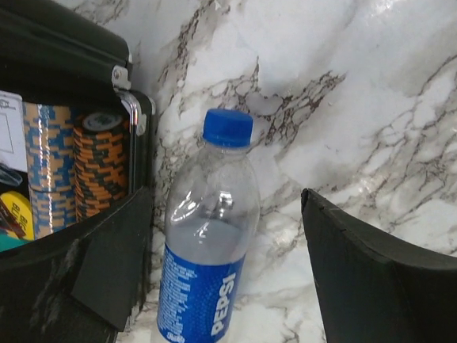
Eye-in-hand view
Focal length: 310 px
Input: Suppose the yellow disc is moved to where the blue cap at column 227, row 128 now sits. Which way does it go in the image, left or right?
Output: right
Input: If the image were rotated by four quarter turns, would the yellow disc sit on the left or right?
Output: left
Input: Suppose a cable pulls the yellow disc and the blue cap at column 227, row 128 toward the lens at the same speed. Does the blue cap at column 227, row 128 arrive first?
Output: yes
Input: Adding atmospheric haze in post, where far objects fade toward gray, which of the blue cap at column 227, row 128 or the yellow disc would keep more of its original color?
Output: the blue cap
